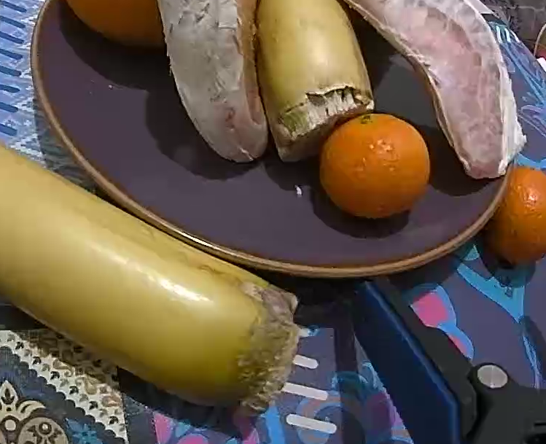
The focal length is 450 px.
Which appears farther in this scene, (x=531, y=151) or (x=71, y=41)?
(x=531, y=151)

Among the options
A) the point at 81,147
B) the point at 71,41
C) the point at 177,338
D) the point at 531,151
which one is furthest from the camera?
the point at 531,151

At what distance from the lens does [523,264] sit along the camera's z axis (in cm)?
15.6

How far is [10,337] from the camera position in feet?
0.34

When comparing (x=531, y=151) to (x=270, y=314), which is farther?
(x=531, y=151)

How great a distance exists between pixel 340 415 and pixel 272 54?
10.9 centimetres

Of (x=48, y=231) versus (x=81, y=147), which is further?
(x=81, y=147)

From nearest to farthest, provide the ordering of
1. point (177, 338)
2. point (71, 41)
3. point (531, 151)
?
point (177, 338) < point (71, 41) < point (531, 151)

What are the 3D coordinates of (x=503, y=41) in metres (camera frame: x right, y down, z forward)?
(0.154, -0.105, 0.243)

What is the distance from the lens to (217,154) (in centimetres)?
14.2

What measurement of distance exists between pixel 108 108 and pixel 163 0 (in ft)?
0.15

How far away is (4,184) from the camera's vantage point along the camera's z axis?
3.56 inches

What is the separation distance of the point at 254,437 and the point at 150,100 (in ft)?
0.37

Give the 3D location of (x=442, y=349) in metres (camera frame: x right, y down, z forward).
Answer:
(0.037, 0.028, 0.089)

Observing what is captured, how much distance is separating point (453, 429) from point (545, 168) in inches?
6.89

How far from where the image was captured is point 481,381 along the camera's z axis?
0.08 meters

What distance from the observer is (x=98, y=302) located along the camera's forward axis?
0.09 metres

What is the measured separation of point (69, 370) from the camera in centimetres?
10.6

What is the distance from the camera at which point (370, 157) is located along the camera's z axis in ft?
0.39

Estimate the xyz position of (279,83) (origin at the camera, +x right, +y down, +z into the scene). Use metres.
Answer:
(0.003, -0.041, 0.129)

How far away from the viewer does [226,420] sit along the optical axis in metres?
0.11

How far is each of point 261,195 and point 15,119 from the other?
0.293 feet

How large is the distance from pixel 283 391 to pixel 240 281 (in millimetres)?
41
